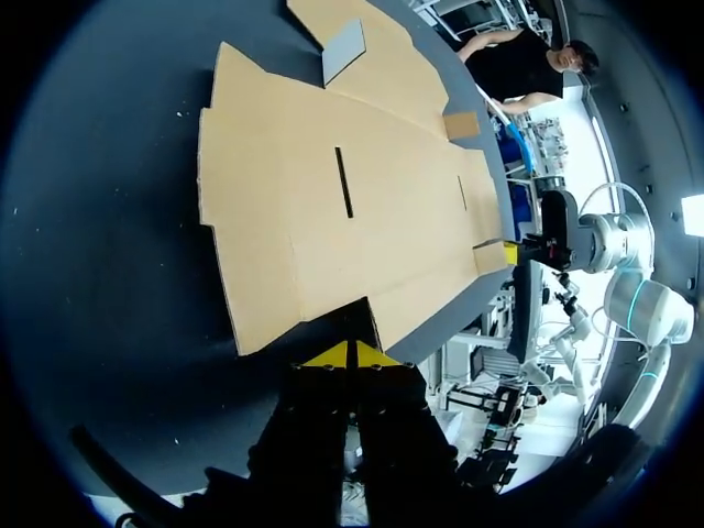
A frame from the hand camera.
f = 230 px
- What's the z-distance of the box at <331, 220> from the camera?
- 122 millimeters or so.
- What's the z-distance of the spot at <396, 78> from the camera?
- 181 millimeters or so.
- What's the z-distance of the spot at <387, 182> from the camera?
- 156 millimeters or so.
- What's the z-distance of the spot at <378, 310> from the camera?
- 143 millimeters or so.
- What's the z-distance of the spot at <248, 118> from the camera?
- 87 millimeters or so.
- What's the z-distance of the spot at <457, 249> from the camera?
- 228 millimeters or so.
